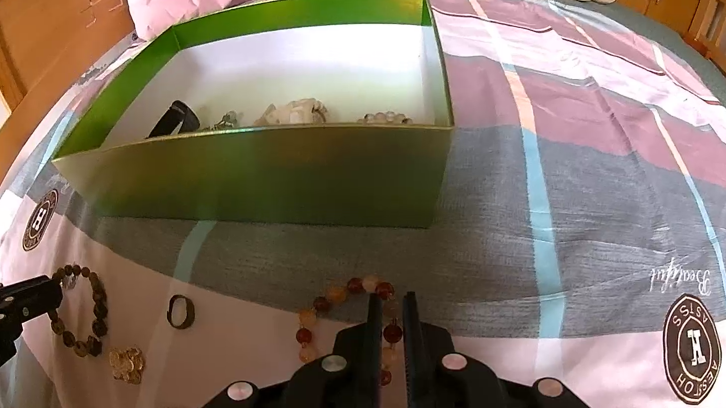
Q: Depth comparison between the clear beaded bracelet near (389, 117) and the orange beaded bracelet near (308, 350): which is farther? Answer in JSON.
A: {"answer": "clear beaded bracelet"}
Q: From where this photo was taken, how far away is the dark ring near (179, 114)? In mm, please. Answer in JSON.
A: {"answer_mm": 198}
